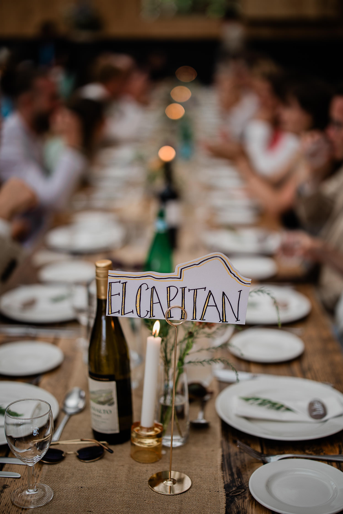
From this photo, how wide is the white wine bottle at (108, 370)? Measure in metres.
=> 0.066m
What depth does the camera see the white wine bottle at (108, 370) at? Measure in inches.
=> 50.6in
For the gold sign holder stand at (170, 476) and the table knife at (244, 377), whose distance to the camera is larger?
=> The table knife
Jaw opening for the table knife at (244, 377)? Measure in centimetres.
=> 1.8cm
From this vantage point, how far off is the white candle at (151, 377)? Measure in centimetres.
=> 116.5cm
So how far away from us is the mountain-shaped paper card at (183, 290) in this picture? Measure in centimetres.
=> 113.9cm
